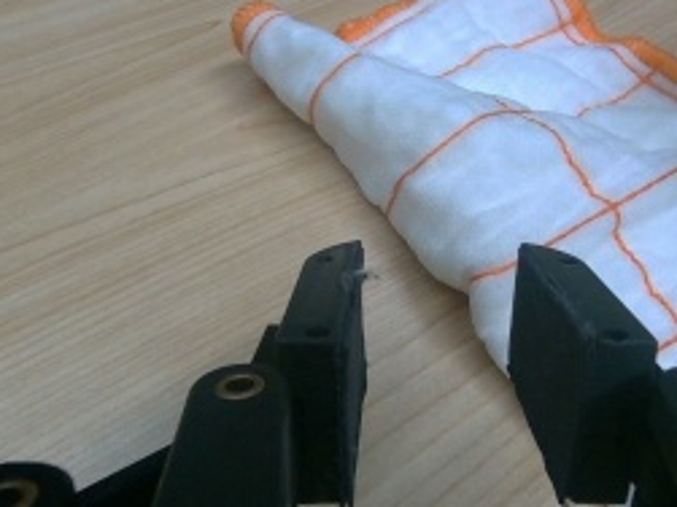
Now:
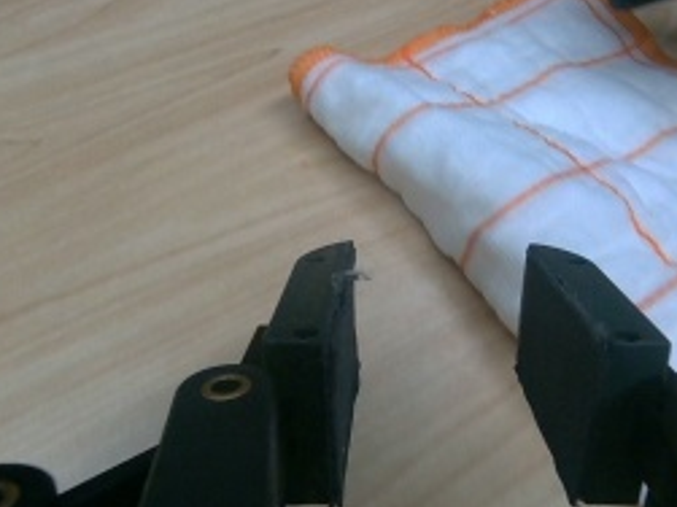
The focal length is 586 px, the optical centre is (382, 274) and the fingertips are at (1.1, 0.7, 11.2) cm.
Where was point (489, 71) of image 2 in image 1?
[422, 57]
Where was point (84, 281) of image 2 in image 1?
[27, 235]
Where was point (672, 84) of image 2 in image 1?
[602, 58]
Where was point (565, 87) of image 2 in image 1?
[494, 68]
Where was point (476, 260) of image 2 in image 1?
[398, 206]
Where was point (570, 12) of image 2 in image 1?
out of view
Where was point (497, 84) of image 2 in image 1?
[431, 68]
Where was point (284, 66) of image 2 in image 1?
[225, 35]
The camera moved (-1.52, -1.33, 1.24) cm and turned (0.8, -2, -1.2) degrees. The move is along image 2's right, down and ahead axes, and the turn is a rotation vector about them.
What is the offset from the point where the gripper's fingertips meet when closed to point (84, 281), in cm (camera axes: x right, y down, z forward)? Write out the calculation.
Same point in image 1: (27, 235)
Lens distortion: small
Without the rotation = (27, 235) rotated by (-0.8, 2, 1.2) degrees = (55, 237)
Shift in y = 237 - 281 = -44 px
Pixels from centre = 237 - 274 = -37 px
Depth = (focal length * move down - pixels from centre * move ahead) / shift = (586 * (-1.33) - (-37) * 1.24) / (-44) = (-779.38 - (-45.88)) / (-44) = -733.5 / (-44) = 16.7 cm
Right of the camera = (x - centre x) * depth / focal length = (84 - 382) * 16.7 / 586 = -8.5 cm
Down from the camera = (y - centre y) * depth / focal length = (281 - 274) * 16.7 / 586 = 0.2 cm
From the fingertips = (right, down, depth) - fingertips = (-8.5, 0.2, 16.7) - (1.1, 0.7, 11.2) = (-9.6, -0.5, 5.5) cm
Between the fingers? no
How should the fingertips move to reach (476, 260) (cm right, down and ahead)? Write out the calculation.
Same point in image 1: (398, 206)
Lens distortion: small
Without the rotation = (398, 206) rotated by (-0.8, 2, 1.2) degrees = (420, 215)
Shift in x = 420 - 476 = -56 px
Pixels from centre = 420 - 382 = 38 px
Depth = (focal length * move right - pixels from centre * move ahead) / shift = (586 * (-1.52) - 38 * 1.24) / (-56) = (-890.72 - 47.12) / (-56) = -937.84 / (-56) = 16.7 cm
Right of the camera = (x - centre x) * depth / focal length = (476 - 382) * 16.7 / 586 = 2.7 cm
Down from the camera = (y - centre y) * depth / focal length = (260 - 274) * 16.7 / 586 = -0.4 cm
From the fingertips = (right, down, depth) - fingertips = (2.7, -0.4, 16.7) - (1.1, 0.7, 11.2) = (1.6, -1.1, 5.5) cm
Between the fingers? no
